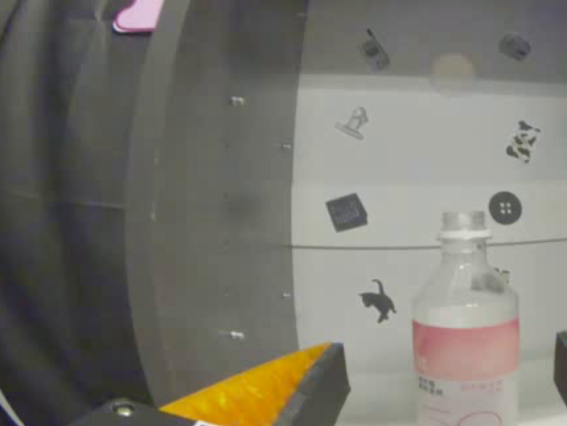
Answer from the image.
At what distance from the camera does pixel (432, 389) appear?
219 millimetres.
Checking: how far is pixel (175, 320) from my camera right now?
Roughly 197 millimetres.
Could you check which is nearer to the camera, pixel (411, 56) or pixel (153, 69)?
Closer: pixel (153, 69)
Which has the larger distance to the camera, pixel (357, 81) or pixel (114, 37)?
Pixel (114, 37), it's more distant.
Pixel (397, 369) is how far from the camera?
About 459 millimetres.
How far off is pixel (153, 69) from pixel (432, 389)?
It comes to 241 millimetres.
